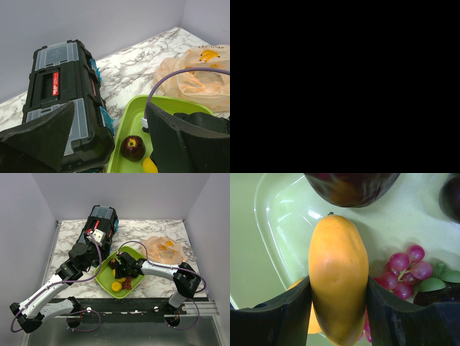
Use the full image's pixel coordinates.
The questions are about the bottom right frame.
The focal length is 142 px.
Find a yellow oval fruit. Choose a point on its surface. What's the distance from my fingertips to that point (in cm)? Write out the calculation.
Where the fingertips would meet: at (340, 279), depth ≈ 14.9 cm
Yellow oval fruit: at (337, 281), depth ≈ 10.5 cm
Ahead = object depth - fingertip depth = 10.5 - 14.9 = -4.4 cm
Right of the fingertips ≈ 0.0 cm
Down from the fingertips ≈ -0.4 cm
Total distance = √(ahead² + right² + down²) = √((-4.4)² + 0.0² + (-0.4)²) = 4.4 cm
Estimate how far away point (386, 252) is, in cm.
16.3
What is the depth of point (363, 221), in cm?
16.0
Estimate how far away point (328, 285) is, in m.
0.106
